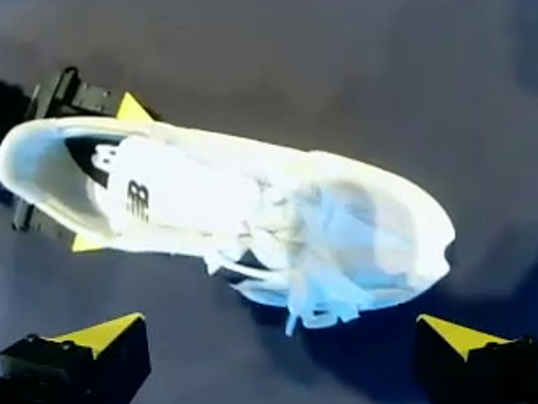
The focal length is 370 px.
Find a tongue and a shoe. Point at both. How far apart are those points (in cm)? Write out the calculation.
Tongue: pixel (161, 186), depth ≈ 18.0 cm
Shoe: pixel (325, 237), depth ≈ 19.2 cm
Offset across the image ≈ 8.7 cm
Depth offset = 19.2 − 18.0 = 1.2 cm
Straight-line distance = √(offset across the image² + depth offset²) = √(8.7² + 1.2²) = 8.8 cm
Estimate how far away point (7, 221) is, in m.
0.295
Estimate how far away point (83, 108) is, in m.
0.249
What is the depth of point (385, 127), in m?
0.276
